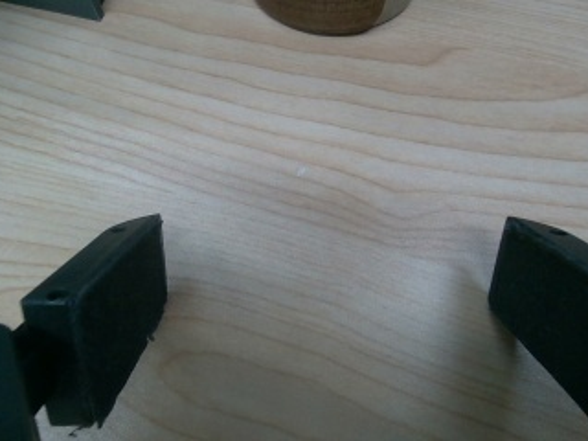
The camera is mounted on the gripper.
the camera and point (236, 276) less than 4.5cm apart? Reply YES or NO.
NO
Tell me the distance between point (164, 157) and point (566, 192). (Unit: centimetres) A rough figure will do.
12
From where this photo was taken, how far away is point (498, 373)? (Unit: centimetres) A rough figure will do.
9
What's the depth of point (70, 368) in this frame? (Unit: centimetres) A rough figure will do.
6
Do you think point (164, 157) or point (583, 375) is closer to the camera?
point (583, 375)
